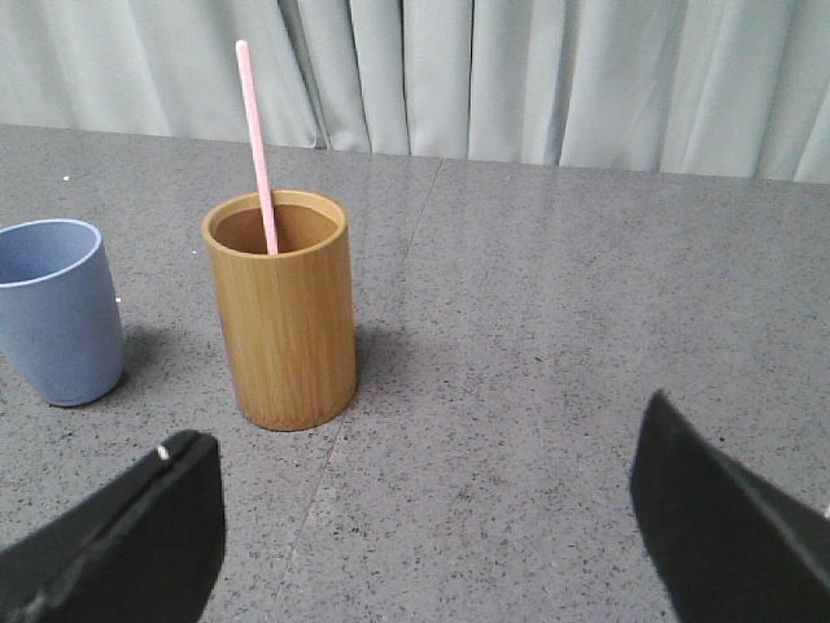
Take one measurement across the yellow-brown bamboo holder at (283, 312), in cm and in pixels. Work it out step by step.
True size ≈ 7.6 cm
Edges: (220, 316), (352, 304)
Size in pixels = √((352 − 220)² + (316 − 304)²) = 133 px
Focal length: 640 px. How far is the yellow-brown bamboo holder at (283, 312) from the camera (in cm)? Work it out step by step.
Distance from the camera = focal length × true size ÷ size in pixels = 640 × 7.6 ÷ 133 = 36.6 cm
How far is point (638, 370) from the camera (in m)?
0.456
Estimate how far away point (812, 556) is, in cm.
7.1
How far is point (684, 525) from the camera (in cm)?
9.7
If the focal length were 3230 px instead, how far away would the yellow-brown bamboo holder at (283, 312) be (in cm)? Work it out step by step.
Distance from the camera = focal length × true size ÷ size in pixels = 3230 × 7.6 ÷ 133 = 184.6 cm
